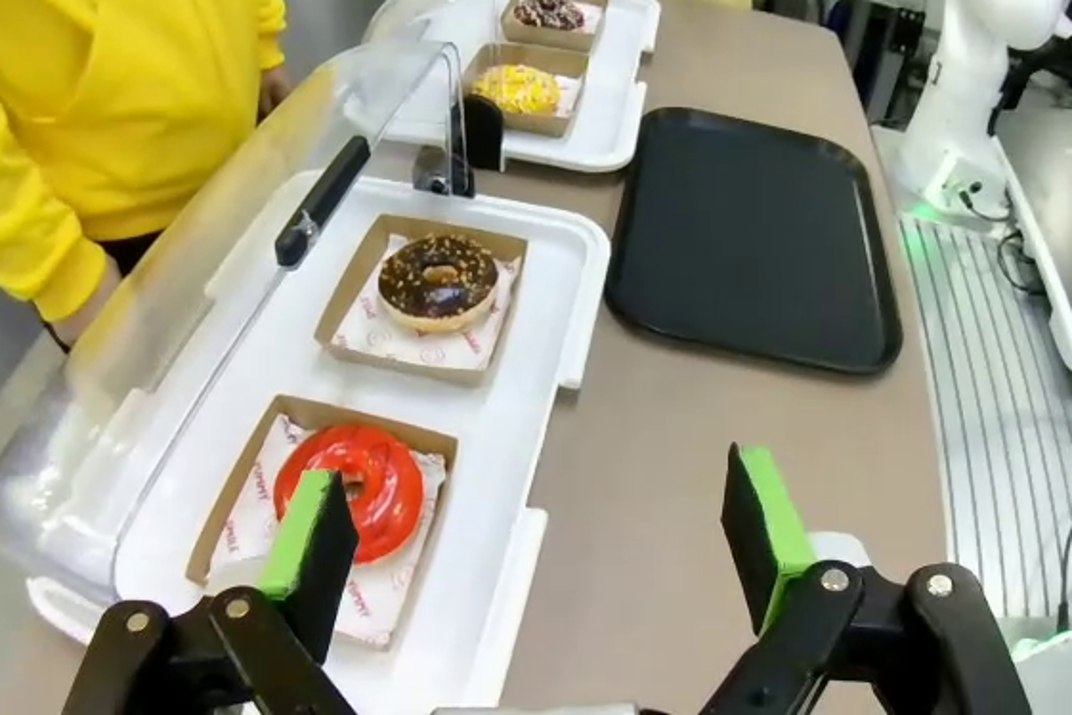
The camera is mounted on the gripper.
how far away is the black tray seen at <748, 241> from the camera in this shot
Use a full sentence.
In camera coordinates, the black tray seen at <748, 241> has a depth of 61.4 cm.

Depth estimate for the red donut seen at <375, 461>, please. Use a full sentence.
In camera coordinates, the red donut seen at <375, 461> has a depth of 40.4 cm.

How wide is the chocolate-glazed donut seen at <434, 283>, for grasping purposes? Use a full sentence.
The breadth of the chocolate-glazed donut seen at <434, 283> is about 9.0 cm.

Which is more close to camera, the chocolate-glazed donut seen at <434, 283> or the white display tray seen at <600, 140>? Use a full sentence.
Looking at the chocolate-glazed donut seen at <434, 283> and the white display tray seen at <600, 140>, the camera sits closer to the chocolate-glazed donut.

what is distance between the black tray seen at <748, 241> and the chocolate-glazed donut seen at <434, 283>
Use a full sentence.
The 3D distance between the black tray seen at <748, 241> and the chocolate-glazed donut seen at <434, 283> comes to 30.0 cm.

